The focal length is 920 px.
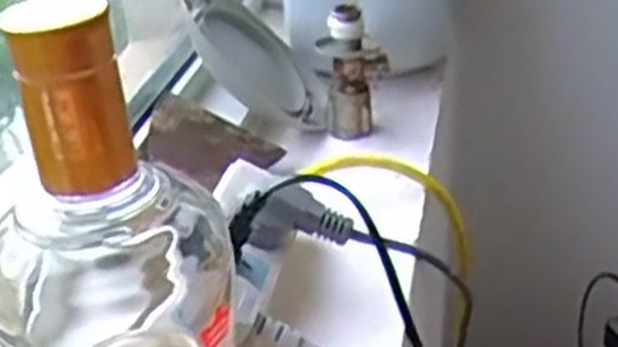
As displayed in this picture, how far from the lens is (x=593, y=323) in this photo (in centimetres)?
89.8

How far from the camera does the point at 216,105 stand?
0.628 meters

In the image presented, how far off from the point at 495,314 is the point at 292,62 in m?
0.460

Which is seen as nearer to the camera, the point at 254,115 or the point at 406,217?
the point at 406,217

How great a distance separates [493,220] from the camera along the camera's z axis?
1058mm

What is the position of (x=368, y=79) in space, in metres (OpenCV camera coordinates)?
(0.043, -0.067, 0.656)

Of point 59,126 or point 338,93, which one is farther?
point 338,93

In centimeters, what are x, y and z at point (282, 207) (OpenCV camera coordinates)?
(-1.4, 1.7, 47.0)

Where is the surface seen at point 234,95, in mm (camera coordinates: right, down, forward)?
(-51, -54, 633)

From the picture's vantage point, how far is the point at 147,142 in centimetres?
57.1

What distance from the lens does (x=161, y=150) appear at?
569mm

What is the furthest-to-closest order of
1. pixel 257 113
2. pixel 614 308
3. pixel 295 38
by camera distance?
pixel 614 308 → pixel 295 38 → pixel 257 113

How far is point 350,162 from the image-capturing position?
58.4cm

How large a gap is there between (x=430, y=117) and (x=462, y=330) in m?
0.157

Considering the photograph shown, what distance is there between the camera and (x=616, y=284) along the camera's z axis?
2.925 ft

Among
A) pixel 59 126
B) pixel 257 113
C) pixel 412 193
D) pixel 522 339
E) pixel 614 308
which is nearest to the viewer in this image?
pixel 59 126

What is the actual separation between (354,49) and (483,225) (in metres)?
0.489

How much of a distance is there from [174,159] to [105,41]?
11.72 inches

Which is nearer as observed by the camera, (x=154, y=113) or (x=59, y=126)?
(x=59, y=126)

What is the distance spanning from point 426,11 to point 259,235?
298mm

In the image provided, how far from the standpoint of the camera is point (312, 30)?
27.35 inches

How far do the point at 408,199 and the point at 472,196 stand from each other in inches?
18.01

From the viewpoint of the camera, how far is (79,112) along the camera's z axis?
276 millimetres
